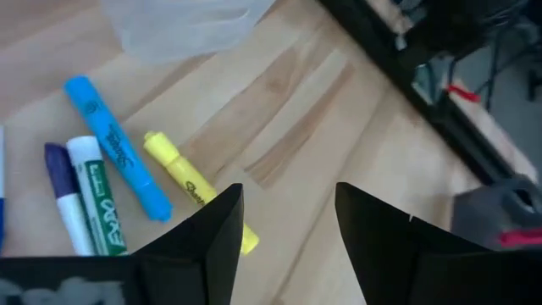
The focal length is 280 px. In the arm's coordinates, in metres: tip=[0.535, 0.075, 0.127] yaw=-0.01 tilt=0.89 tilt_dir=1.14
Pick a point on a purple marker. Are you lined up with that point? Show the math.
Purple marker: at (57, 158)
Going straight down, the gripper lands at: (207, 236)
Gap right in the image ≈ -0.107 m
Gap up in the image ≈ 0.040 m
Image right, in the arm's axes = (cos(yaw), sin(yaw)) = (cos(-0.01), sin(-0.01)) = (1.000, -0.010)
Image up, in the arm's axes = (-sin(yaw), cos(yaw)) = (0.010, 1.000)
Move = gap right · image right + gap up · image up = -0.107 · (1.000, -0.010) + 0.040 · (0.010, 1.000) = (-0.107, 0.041) m
Target = tip + move = (0.535, 0.075) + (-0.107, 0.041) = (0.428, 0.116) m
Length of the move = √((-0.107)² + 0.041²) = 0.115 m
Lined up (within 0.02 m)? 0.115 ≥ 0.02, so no
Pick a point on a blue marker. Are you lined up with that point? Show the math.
Blue marker: at (81, 91)
Going straight down, the gripper lands at: (207, 236)
Gap right in the image ≈ -0.105 m
Gap up in the image ≈ 0.087 m
Image right, in the arm's axes = (cos(yaw), sin(yaw)) = (cos(-0.01), sin(-0.01)) = (1.000, -0.010)
Image up, in the arm's axes = (-sin(yaw), cos(yaw)) = (0.010, 1.000)
Move = gap right · image right + gap up · image up = -0.105 · (1.000, -0.010) + 0.087 · (0.010, 1.000) = (-0.104, 0.088) m
Target = tip + move = (0.535, 0.075) + (-0.104, 0.088) = (0.431, 0.163) m
Length of the move = √((-0.104)² + 0.088²) = 0.136 m
Lined up (within 0.02 m)? 0.136 ≥ 0.02, so no
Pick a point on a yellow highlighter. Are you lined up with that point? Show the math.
Yellow highlighter: at (158, 146)
Going straight down, the gripper lands at: (207, 236)
Gap right in the image ≈ -0.049 m
Gap up in the image ≈ 0.061 m
Image right, in the arm's axes = (cos(yaw), sin(yaw)) = (cos(-0.01), sin(-0.01)) = (1.000, -0.010)
Image up, in the arm's axes = (-sin(yaw), cos(yaw)) = (0.010, 1.000)
Move = gap right · image right + gap up · image up = -0.049 · (1.000, -0.010) + 0.061 · (0.010, 1.000) = (-0.048, 0.061) m
Target = tip + move = (0.535, 0.075) + (-0.048, 0.061) = (0.487, 0.136) m
Length of the move = √((-0.048)² + 0.061²) = 0.078 m
Lined up (within 0.02 m)? 0.078 ≥ 0.02, so no
